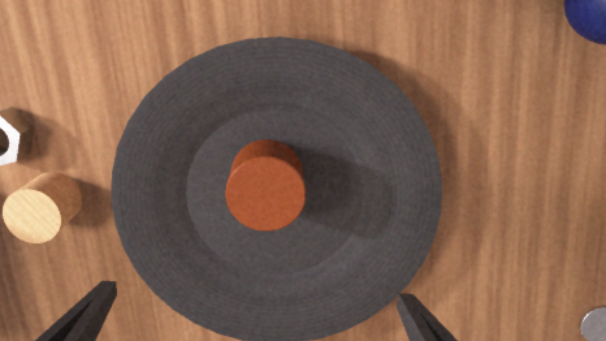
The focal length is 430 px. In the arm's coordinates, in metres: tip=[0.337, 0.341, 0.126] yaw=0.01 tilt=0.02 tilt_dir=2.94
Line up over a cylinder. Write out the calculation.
Cylinder: pixel (265, 186)
Going straight down, the gripper lands at: (263, 184)
Offset right in the picture ≈ 0.001 m
Offset up in the picture ≈ -0.001 m
Picture right, in the arm's axes = (cos(yaw), sin(yaw)) = (cos(0.01), sin(0.01)) = (1.000, 0.010)
Picture up, in the arm's axes = (-sin(yaw), cos(yaw)) = (-0.010, 1.000)
Move = offset right × picture right + offset up × picture up = 0.001 × (1.000, 0.010) + (-0.001) × (-0.010, 1.000) = (0.001, -0.001) m
Goal = tip + move = (0.337, 0.341) + (0.001, -0.001) = (0.338, 0.340) m
Length of the move = √(0.001² + (-0.001)²) = 0.001 m
Lined up before the move (within 0.02 m)? 0.001 < 0.02, so yes
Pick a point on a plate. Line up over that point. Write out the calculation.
Plate: pixel (346, 182)
Going straight down, the gripper lands at: (263, 184)
Offset right in the picture ≈ 0.042 m
Offset up in the picture ≈ -0.008 m
Picture right, in the arm's axes = (cos(yaw), sin(yaw)) = (cos(0.01), sin(0.01)) = (1.000, 0.010)
Picture up, in the arm's axes = (-sin(yaw), cos(yaw)) = (-0.010, 1.000)
Move = offset right × picture right + offset up × picture up = 0.042 × (1.000, 0.010) + (-0.008) × (-0.010, 1.000) = (0.042, -0.008) m
Goal = tip + move = (0.337, 0.341) + (0.042, -0.008) = (0.379, 0.333) m
Length of the move = √(0.042² + (-0.008)²) = 0.043 m
Lined up before the move (within 0.02 m)? 0.043 ≥ 0.02, so no
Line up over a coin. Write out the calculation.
Coin: pixel (602, 324)
Going straight down, the gripper lands at: (263, 184)
Offset right in the picture ≈ 0.190 m
Offset up in the picture ≈ -0.085 m
Picture right, in the arm's axes = (cos(yaw), sin(yaw)) = (cos(0.01), sin(0.01)) = (1.000, 0.010)
Picture up, in the arm's axes = (-sin(yaw), cos(yaw)) = (-0.010, 1.000)
Move = offset right × picture right + offset up × picture up = 0.190 × (1.000, 0.010) + (-0.085) × (-0.010, 1.000) = (0.191, -0.083) m
Goal = tip + move = (0.337, 0.341) + (0.191, -0.083) = (0.528, 0.258) m
Length of the move = √(0.191² + (-0.083)²) = 0.208 m
Lined up before the move (within 0.02 m)? 0.208 ≥ 0.02, so no
